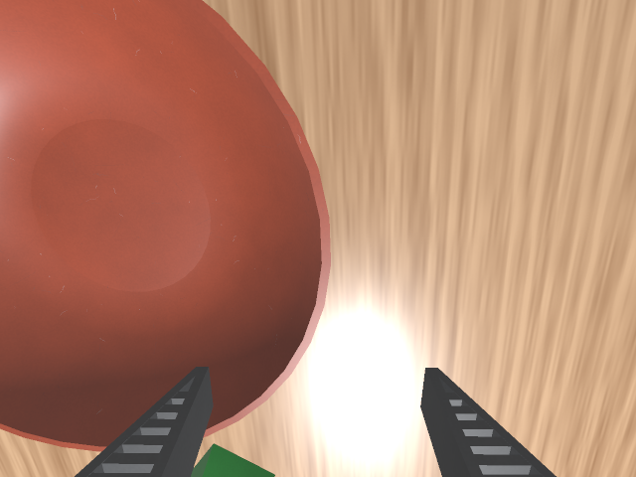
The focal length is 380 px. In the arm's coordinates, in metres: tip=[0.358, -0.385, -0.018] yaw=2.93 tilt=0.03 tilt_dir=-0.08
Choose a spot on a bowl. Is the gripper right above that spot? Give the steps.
Bowl: at (147, 218)
Going straight down, the gripper lands at: (321, 293)
Error right in the image ≈ -0.075 m
Error up in the image ≈ 0.037 m
Image right, in the arm's axes = (cos(yaw), sin(yaw)) = (cos(2.93), sin(2.93)) = (-0.978, 0.210)
Image up, in the arm's axes = (-sin(yaw), cos(yaw)) = (-0.210, -0.978)
Move = error right · image right + error up · image up = -0.075 · (-0.978, 0.210) + 0.037 · (-0.210, -0.978) = (0.066, -0.052) m
Goal = tip + move = (0.358, -0.385) + (0.066, -0.052) = (0.424, -0.437) m
Distance to move = √(0.066² + (-0.052)²) = 0.084 m
Lined up (within 0.02 m)? 0.084 ≥ 0.02, so no
